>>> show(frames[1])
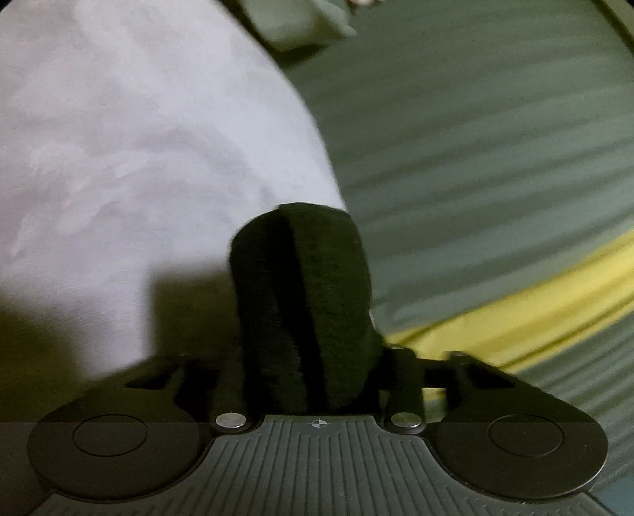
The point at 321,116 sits 45.6 inches from the camera.
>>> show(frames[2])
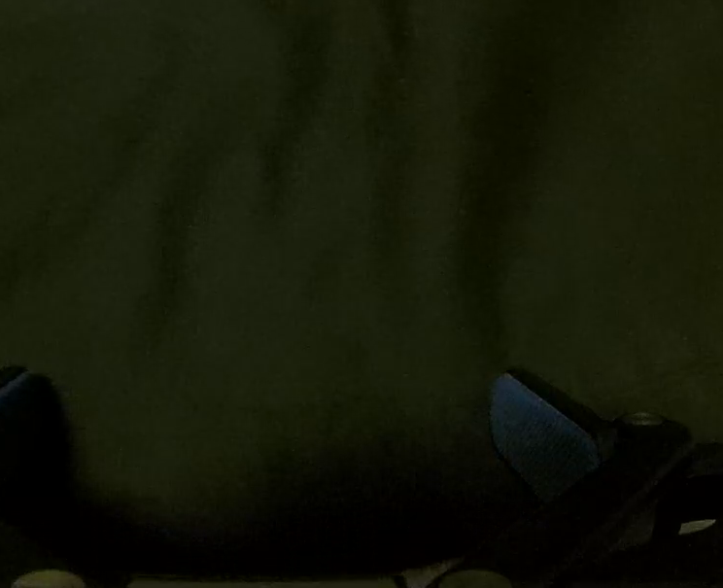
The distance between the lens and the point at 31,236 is 5.9 inches.
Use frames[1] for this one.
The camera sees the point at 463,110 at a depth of 37.6 inches.
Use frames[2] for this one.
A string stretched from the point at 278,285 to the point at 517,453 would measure 2.3 inches.
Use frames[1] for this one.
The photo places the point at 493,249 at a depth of 36.2 inches.
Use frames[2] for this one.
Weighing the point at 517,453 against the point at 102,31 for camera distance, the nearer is the point at 517,453.
